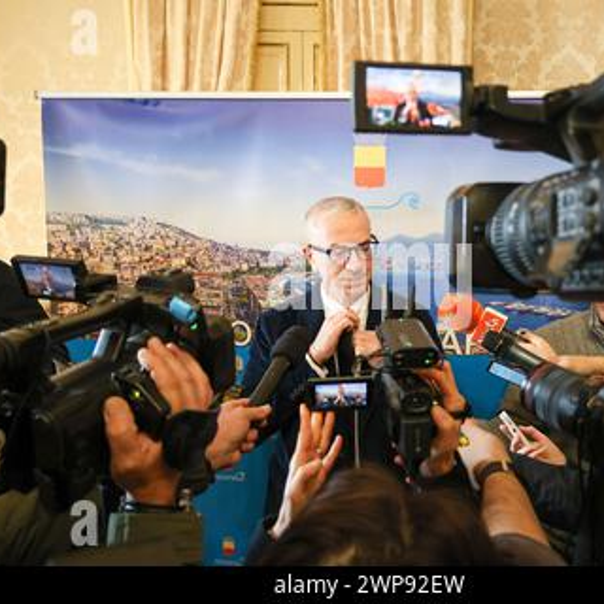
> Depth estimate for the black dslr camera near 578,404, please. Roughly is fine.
1.2 m.
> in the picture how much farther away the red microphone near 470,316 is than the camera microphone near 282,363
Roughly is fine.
0.6 m.
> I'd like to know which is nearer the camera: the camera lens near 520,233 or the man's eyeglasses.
The camera lens.
